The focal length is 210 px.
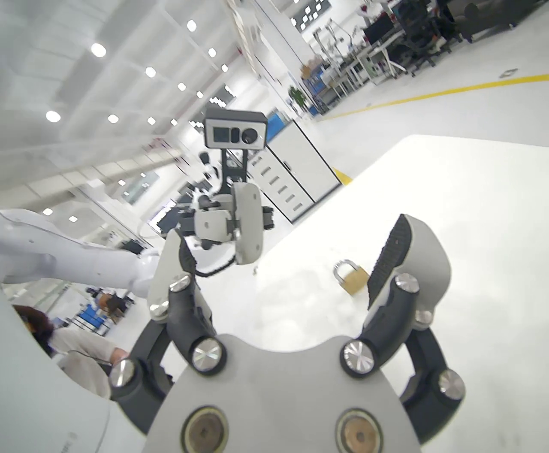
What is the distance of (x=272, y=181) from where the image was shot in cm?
227.3

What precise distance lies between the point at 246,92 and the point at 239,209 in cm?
710.5

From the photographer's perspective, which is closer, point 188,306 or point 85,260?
point 188,306

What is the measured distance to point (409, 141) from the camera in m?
0.532

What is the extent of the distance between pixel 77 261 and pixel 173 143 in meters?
7.279

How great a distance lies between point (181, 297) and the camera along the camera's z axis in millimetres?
87

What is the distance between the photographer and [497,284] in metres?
0.203

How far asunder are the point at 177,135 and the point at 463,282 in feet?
25.155

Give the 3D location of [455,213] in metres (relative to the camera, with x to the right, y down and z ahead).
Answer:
(0.267, -0.002, 0.300)

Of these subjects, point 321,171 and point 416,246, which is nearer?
point 416,246

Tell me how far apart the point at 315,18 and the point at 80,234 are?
884.3cm

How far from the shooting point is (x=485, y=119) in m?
1.468

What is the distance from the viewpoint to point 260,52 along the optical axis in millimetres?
5833

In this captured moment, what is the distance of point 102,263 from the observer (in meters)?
0.439

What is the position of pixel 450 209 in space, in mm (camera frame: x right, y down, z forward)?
(268, -9, 309)

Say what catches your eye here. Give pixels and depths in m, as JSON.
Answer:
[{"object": "padlock", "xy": [352, 277], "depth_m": 0.322}]

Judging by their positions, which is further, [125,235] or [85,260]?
[125,235]

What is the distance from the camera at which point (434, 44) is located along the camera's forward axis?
10.197 feet
